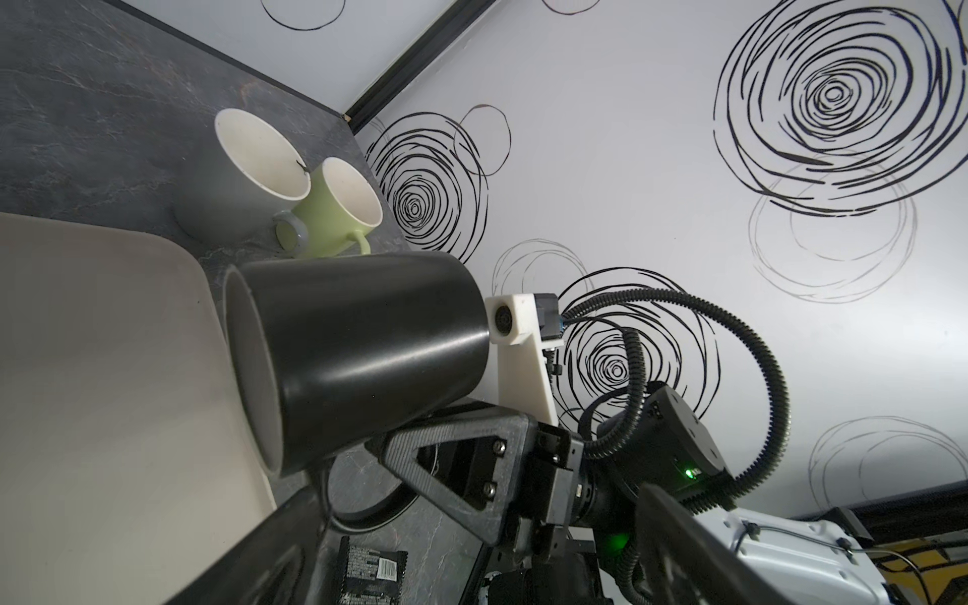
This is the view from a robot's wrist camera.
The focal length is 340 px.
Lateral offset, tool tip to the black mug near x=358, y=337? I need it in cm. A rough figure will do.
4 left

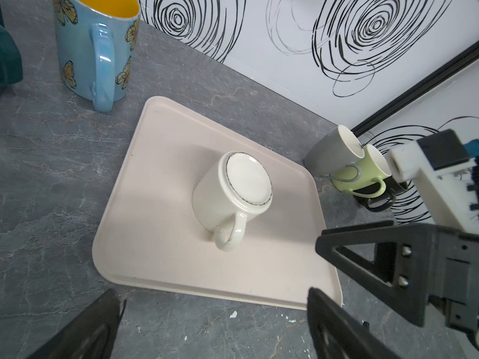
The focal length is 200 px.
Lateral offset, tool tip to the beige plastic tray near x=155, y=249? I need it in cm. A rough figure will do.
7 left

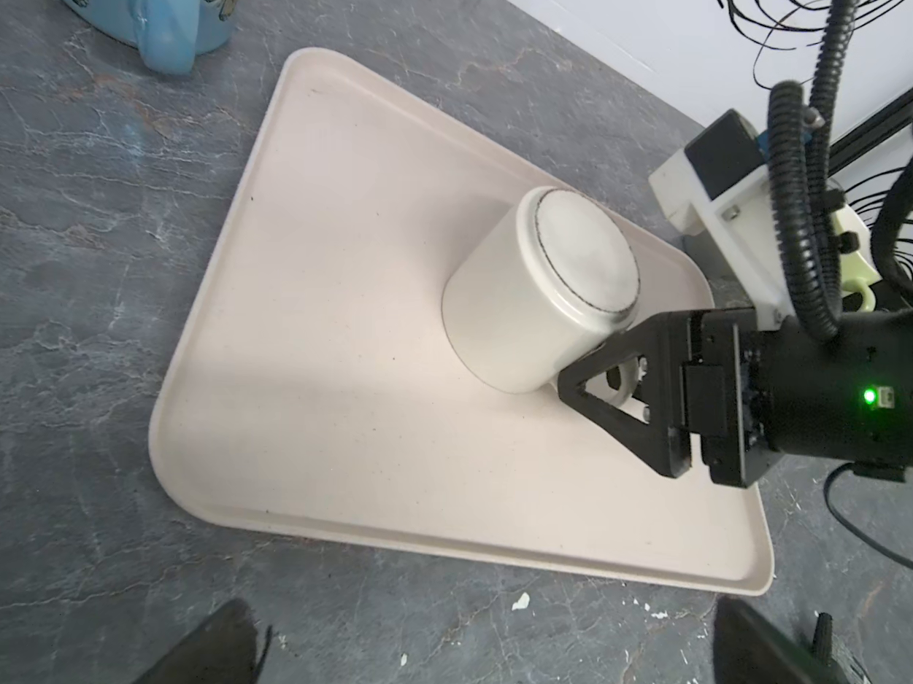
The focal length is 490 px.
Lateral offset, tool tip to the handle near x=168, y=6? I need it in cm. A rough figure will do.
12 left

